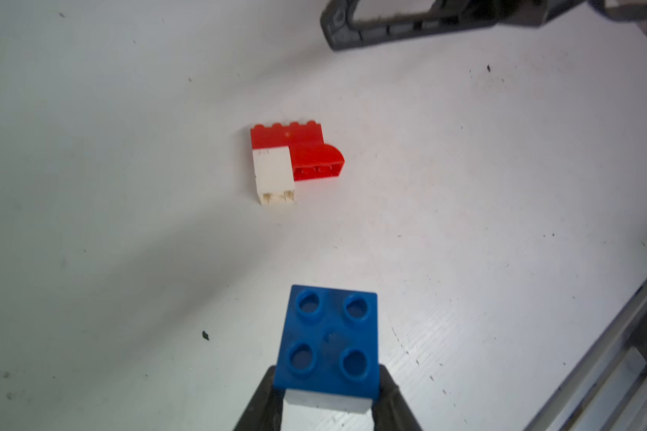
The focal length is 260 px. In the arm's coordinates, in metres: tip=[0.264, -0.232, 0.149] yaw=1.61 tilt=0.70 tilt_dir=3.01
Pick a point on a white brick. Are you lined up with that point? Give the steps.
White brick: at (274, 173)
Going straight down, the gripper lands at: (328, 377)
Offset right in the picture ≈ -0.031 m
Offset up in the picture ≈ 0.121 m
Picture right, in the arm's axes = (cos(yaw), sin(yaw)) = (cos(1.61), sin(1.61)) = (-0.039, 0.999)
Picture up, in the arm's axes = (-sin(yaw), cos(yaw)) = (-0.999, -0.039)
Move = offset right * picture right + offset up * picture up = -0.031 * (-0.039, 0.999) + 0.121 * (-0.999, -0.039) = (-0.120, -0.036) m
Goal = tip + move = (0.264, -0.232) + (-0.120, -0.036) = (0.144, -0.268) m
Length of the move = sqrt((-0.120)^2 + (-0.036)^2) = 0.125 m
Lined up (within 0.02 m)? 0.125 >= 0.02, so no
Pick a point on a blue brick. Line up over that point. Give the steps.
Blue brick: at (329, 343)
Going straight down, the gripper lands at: (328, 377)
Offset right in the picture ≈ -0.002 m
Offset up in the picture ≈ 0.013 m
Picture right, in the arm's axes = (cos(yaw), sin(yaw)) = (cos(1.61), sin(1.61)) = (-0.039, 0.999)
Picture up, in the arm's axes = (-sin(yaw), cos(yaw)) = (-0.999, -0.039)
Move = offset right * picture right + offset up * picture up = -0.002 * (-0.039, 0.999) + 0.013 * (-0.999, -0.039) = (-0.013, -0.003) m
Goal = tip + move = (0.264, -0.232) + (-0.013, -0.003) = (0.251, -0.235) m
Length of the move = sqrt((-0.013)^2 + (-0.003)^2) = 0.013 m
Lined up to begin with (within 0.02 m)? 0.013 < 0.02, so yes
